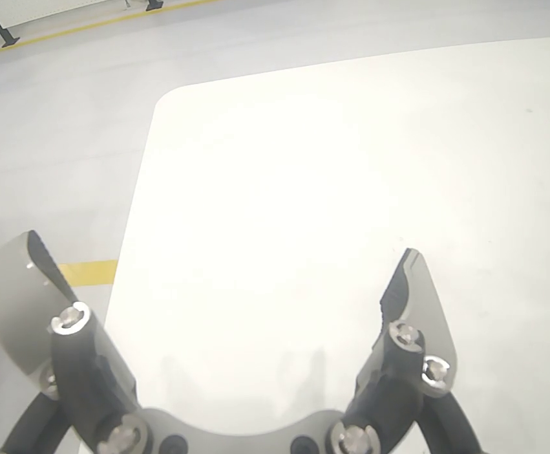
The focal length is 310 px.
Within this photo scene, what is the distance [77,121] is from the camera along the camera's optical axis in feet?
5.979

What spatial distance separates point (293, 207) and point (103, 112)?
6.488ft

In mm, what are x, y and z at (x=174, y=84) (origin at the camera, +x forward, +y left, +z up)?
(1921, 637, 905)

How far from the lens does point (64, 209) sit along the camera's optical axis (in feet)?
4.600

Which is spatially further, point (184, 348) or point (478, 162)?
point (478, 162)

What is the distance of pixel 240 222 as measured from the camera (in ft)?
1.154

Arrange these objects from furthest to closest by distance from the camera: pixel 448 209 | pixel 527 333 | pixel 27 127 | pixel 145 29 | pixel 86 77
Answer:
pixel 145 29
pixel 86 77
pixel 27 127
pixel 448 209
pixel 527 333

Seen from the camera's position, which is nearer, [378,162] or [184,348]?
[184,348]

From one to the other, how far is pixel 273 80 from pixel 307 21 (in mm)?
2055

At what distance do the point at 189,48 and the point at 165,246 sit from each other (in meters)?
2.308

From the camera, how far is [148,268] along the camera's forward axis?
325 mm

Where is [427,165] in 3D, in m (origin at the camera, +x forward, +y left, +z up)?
(0.379, -0.178, 0.071)

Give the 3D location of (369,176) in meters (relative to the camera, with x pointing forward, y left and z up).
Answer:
(0.376, -0.110, 0.058)

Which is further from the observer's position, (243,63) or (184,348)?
(243,63)

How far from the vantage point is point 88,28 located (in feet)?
8.981

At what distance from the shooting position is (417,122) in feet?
1.399

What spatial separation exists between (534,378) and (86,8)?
412.8cm

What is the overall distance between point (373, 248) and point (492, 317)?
0.113 metres

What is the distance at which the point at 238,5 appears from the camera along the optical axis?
251.6cm

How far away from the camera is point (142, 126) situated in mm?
1711

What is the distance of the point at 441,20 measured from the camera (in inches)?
78.43

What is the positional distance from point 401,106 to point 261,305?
0.344 metres

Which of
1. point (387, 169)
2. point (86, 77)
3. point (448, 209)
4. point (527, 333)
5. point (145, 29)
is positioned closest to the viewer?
point (527, 333)
